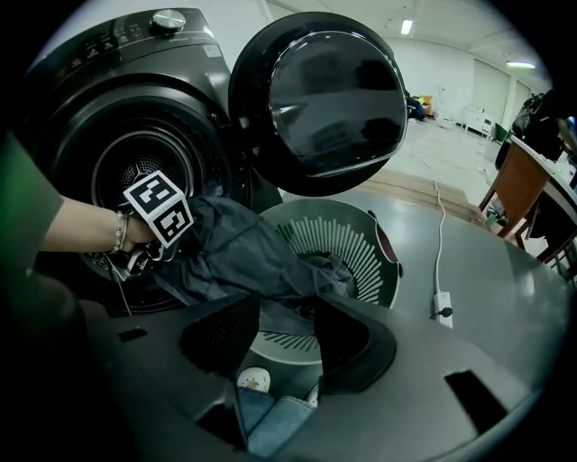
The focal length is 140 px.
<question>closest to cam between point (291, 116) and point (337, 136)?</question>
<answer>point (291, 116)</answer>
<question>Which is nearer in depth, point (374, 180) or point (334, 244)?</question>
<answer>point (334, 244)</answer>
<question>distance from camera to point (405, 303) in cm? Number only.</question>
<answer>32.5</answer>
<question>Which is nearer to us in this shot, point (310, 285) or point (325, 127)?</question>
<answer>point (325, 127)</answer>
